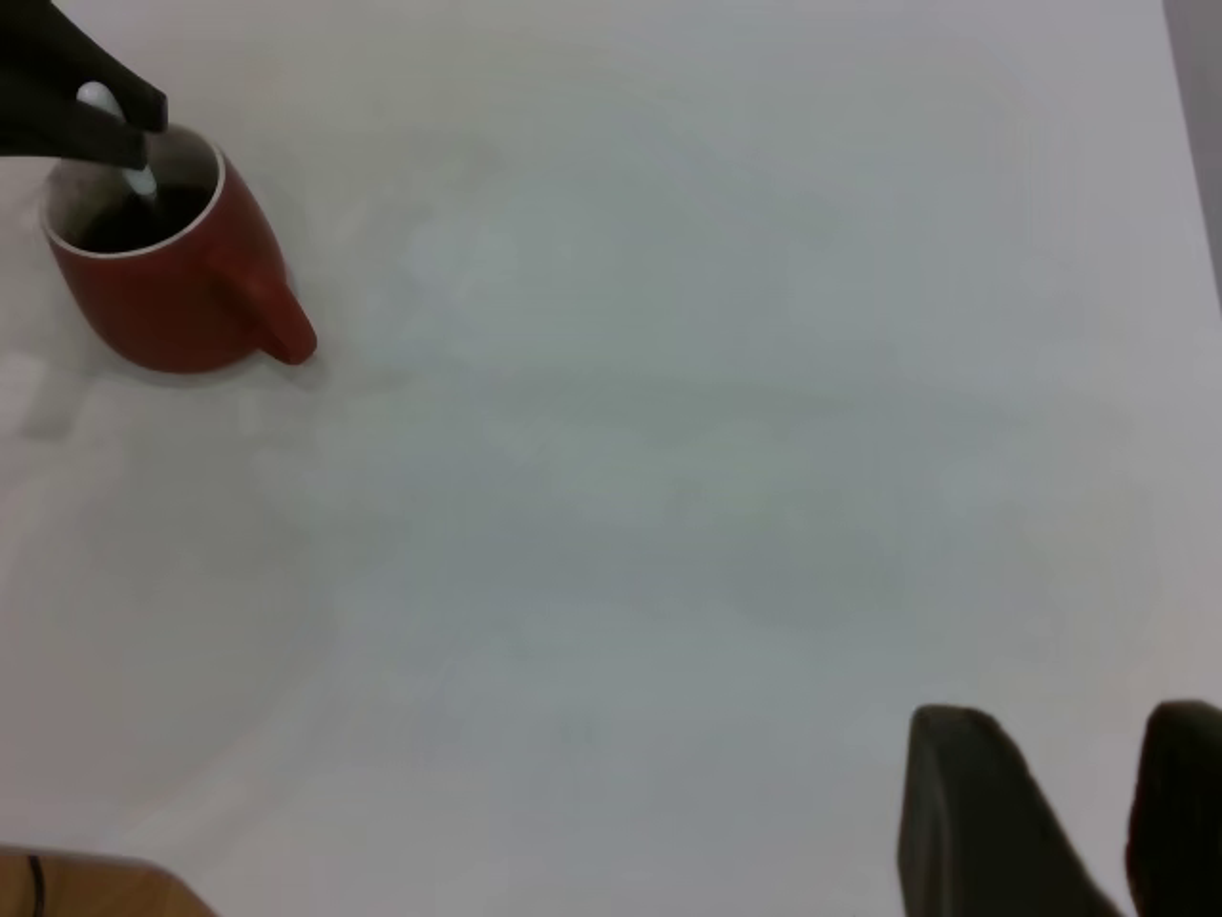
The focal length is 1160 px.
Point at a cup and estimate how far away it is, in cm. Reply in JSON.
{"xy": [197, 300], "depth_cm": 52.7}
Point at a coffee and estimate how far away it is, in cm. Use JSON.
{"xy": [134, 224], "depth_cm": 56.0}
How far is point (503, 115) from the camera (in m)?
0.67
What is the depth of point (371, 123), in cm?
66.2
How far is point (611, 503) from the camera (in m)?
0.54
